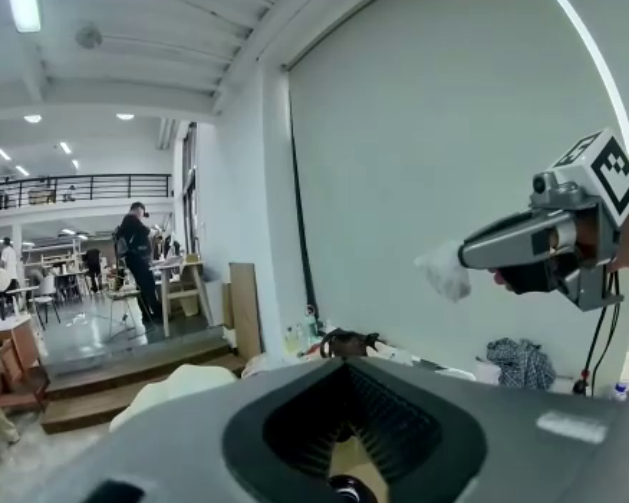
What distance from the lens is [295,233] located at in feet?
5.148

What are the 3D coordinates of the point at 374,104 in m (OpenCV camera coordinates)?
(0.299, -0.782, 0.987)

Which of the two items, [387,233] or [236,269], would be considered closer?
[387,233]

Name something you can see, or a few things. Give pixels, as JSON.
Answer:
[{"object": "black teapot", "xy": [348, 496]}]

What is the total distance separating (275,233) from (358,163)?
28.23 inches

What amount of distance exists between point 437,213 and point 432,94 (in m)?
0.543

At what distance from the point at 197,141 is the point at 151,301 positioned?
2472 mm

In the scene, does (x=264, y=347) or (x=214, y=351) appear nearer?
(x=264, y=347)

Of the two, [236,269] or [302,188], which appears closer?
[302,188]

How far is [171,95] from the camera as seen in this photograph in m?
1.863

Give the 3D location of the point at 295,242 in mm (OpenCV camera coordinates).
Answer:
(-141, -68, 1567)

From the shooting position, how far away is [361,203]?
114.5 cm

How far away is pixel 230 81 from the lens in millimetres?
1731

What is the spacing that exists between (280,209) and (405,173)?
0.885 m

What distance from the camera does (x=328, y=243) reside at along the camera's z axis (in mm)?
1388

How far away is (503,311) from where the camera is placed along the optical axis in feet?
2.075

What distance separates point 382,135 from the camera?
0.982 m

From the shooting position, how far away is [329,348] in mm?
1301
